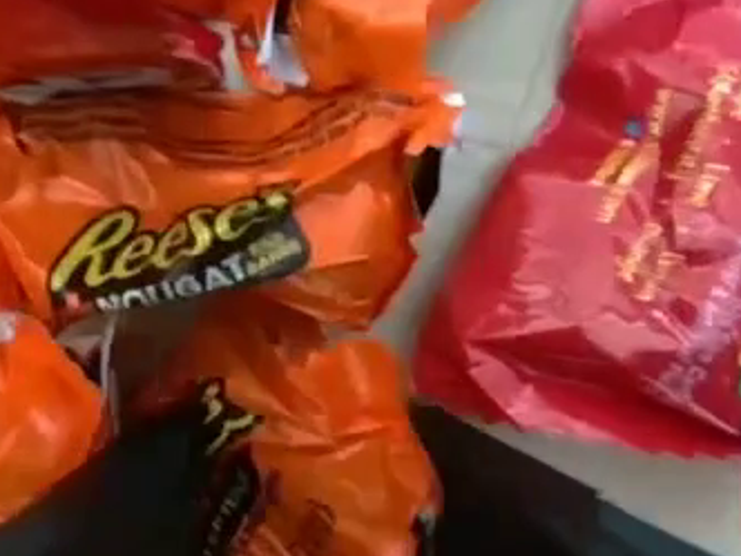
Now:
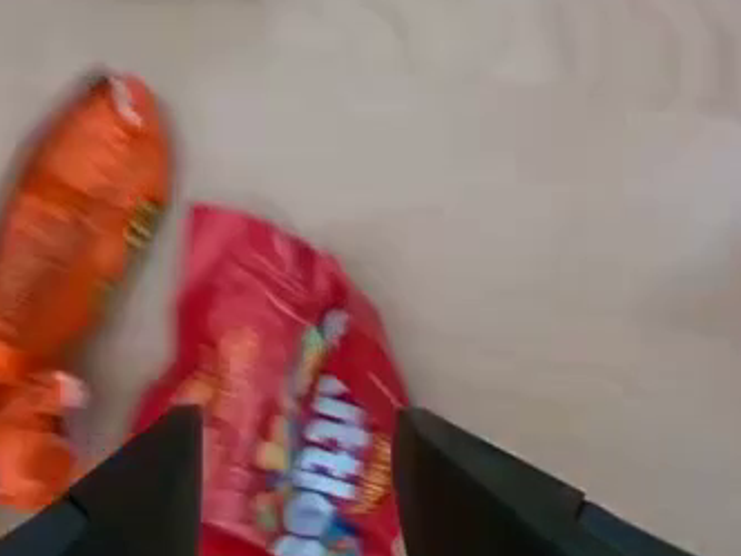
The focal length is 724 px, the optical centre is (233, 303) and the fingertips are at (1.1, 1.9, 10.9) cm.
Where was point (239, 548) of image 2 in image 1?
[702, 431]
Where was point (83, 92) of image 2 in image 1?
out of view
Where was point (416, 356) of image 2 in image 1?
out of view
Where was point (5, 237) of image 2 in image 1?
out of view
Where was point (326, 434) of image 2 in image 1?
out of view
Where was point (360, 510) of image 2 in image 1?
out of view
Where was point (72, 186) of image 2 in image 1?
out of view
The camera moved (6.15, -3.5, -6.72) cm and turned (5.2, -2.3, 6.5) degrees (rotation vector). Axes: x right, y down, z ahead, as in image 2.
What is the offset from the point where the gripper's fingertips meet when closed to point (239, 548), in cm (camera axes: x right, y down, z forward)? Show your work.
Match in image 1: (702, 431)
Lens distortion: small
Corrected for the turn = (702, 431) rotated by (-5.2, 2.3, -6.5) degrees = (769, 446)
Disparity in x = 769 − 239 = 530 px
Pixels from centre = 769 − 233 = 536 px
Depth = (focal length × move right − pixels from centre × move ahead) ÷ disparity = (724 × 6.15 − 536 × (-6.72)) ÷ 530 = (4452.6 − (-3601.92)) ÷ 530 = 8054.52 ÷ 530 = 15.2 cm
Right of the camera = (x − centre x) × depth ÷ focal length = (239 − 233) × 15.2 ÷ 724 = 0.1 cm
Down from the camera = (y − centre y) × depth ÷ focal length = (548 − 303) × 15.2 ÷ 724 = 5.1 cm
From the fingertips = (right, down, depth) − fingertips = (0.1, 5.1, 15.2) − (1.1, 1.9, 10.9) = (-1.0, 3.2, 4.3) cm
Between the fingers? no
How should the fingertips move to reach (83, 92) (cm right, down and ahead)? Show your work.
Match in image 1: out of view, so can't triangulate
Depth ≈ 16.0 cm
Right of the camera = (x − centre x) × depth ÷ focal length = (83 − 233) × 16.0 ÷ 724 = -3.3 cm
Down from the camera = (y − centre y) × depth ÷ focal length = (92 − 303) × 16.0 ÷ 724 = -4.7 cm
From the fingertips = (right, down, depth) − fingertips = (-3.3, -4.7, 16.0) − (1.1, 1.9, 10.9) = (-4.4, -6.6, 5.1) cm
Between the fingers? no
